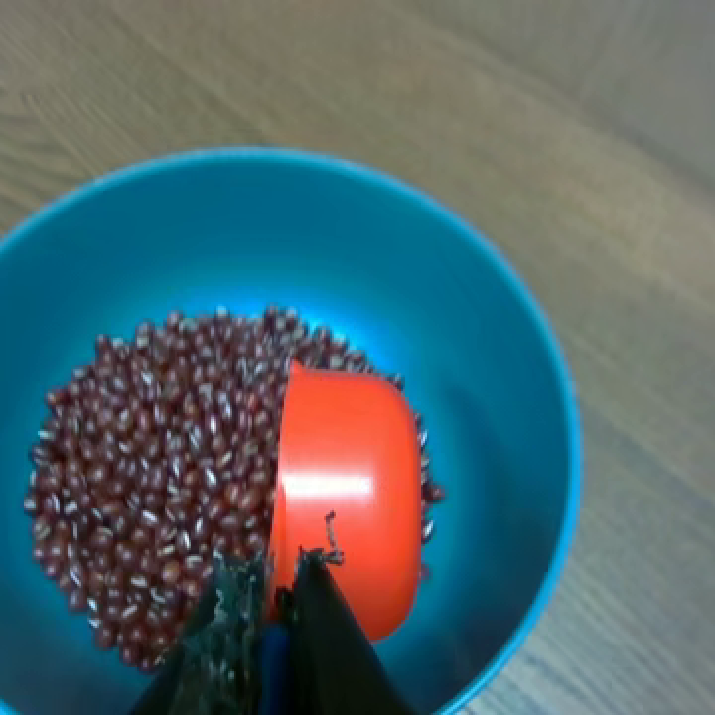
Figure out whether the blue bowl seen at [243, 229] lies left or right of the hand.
Confirmed: left.
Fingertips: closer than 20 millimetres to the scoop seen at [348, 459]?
No.
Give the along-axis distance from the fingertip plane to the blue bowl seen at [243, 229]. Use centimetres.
The blue bowl seen at [243, 229]: 14.4 centimetres.
